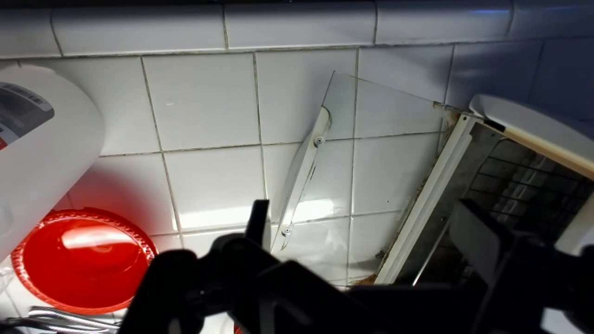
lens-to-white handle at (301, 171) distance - 17 inches.
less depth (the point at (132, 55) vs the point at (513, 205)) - The point at (132, 55).
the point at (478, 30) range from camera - 15 inches.
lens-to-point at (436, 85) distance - 16 inches.
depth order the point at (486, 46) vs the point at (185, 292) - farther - The point at (486, 46).
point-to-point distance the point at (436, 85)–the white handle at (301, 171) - 7 inches.
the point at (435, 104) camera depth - 16 inches.
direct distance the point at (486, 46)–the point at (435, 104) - 3 inches.
